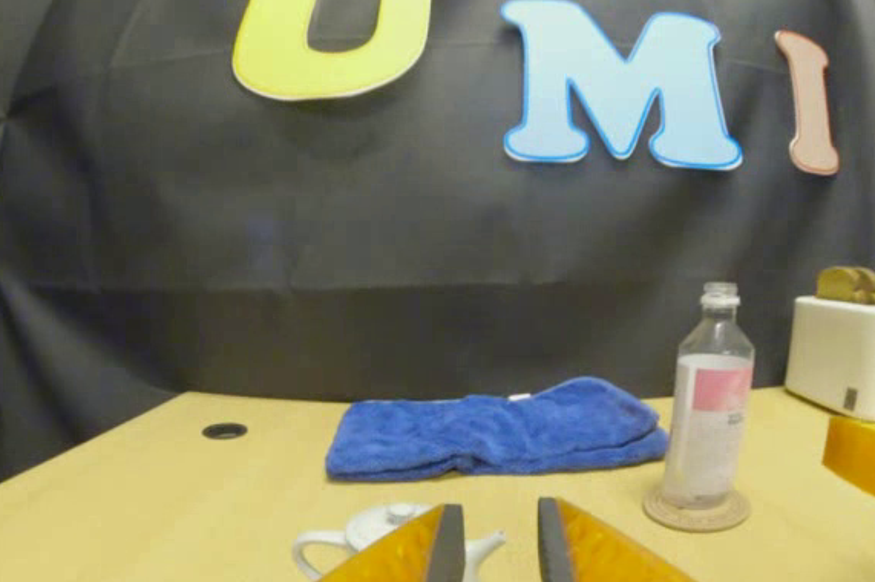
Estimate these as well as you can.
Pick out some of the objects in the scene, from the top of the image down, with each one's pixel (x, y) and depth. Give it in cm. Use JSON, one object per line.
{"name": "pink letter", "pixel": [812, 149], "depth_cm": 70.5}
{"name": "clear bottle", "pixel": [716, 359], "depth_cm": 34.7}
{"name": "blue towel", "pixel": [581, 423], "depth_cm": 52.5}
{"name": "round wooden coaster", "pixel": [734, 507], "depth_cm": 35.2}

